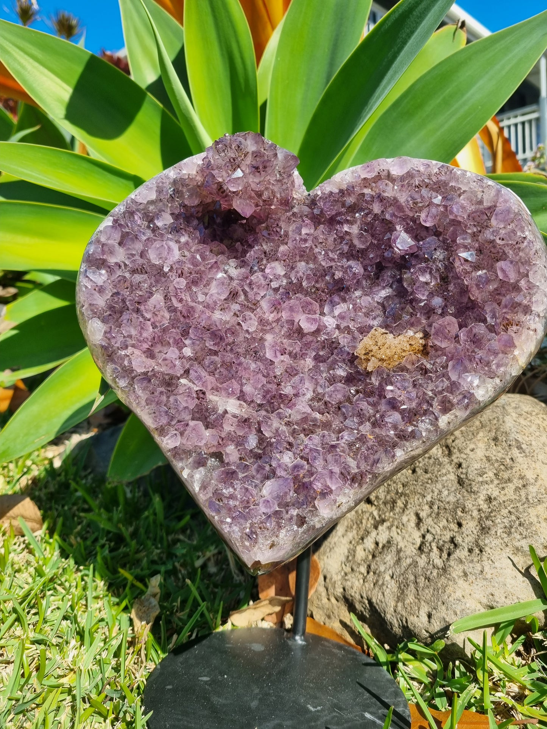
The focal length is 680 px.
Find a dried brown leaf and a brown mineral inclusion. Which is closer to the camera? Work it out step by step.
Dried brown leaf: at (258, 611), depth ≈ 39.6 cm
Brown mineral inclusion: at (387, 348), depth ≈ 30.0 cm
Compare the depths: 30.0 < 39.6
Answer: brown mineral inclusion
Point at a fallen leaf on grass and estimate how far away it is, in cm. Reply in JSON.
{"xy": [286, 585], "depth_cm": 40.9}
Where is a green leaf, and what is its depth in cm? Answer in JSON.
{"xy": [414, 70], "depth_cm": 42.3}
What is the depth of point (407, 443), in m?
0.283
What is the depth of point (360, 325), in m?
0.308
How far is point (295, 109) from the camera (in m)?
0.401
